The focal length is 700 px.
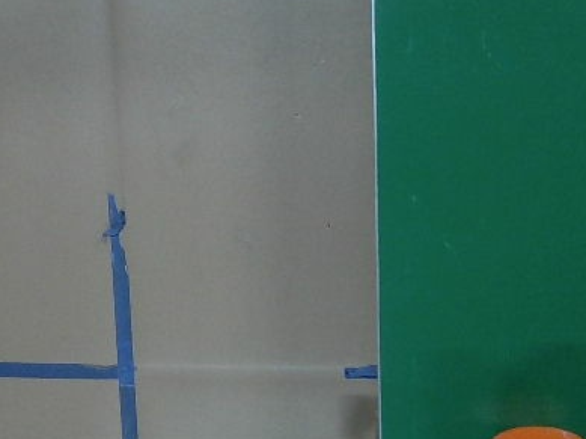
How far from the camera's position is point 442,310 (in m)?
0.34

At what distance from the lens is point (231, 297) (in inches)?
16.86

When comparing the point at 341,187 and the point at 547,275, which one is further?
the point at 341,187

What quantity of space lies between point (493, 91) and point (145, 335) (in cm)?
25.6

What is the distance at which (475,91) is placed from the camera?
323mm

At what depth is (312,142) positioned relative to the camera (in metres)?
0.41

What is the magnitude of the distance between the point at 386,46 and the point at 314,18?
87 mm

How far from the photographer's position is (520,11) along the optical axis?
0.32 m

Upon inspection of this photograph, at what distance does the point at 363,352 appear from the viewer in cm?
42.2

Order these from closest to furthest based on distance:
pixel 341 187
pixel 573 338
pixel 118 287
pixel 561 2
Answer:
pixel 561 2
pixel 573 338
pixel 341 187
pixel 118 287

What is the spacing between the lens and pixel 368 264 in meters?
0.41

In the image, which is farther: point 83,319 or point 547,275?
point 83,319

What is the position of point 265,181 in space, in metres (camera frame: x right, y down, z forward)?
(-0.016, -0.022, 0.415)

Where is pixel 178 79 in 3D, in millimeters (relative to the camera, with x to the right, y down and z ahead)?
(-67, -83, 414)

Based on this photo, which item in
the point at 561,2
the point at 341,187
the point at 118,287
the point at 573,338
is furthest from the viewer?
the point at 118,287

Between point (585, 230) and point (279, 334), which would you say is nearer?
point (585, 230)

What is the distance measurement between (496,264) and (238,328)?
6.69 inches

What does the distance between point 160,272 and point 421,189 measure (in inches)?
7.12

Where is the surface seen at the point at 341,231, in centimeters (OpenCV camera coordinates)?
(2.9, 0.7, 41.3)

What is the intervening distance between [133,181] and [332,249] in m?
0.13

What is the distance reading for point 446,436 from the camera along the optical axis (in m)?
0.35

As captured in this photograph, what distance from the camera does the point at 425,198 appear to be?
33.2cm
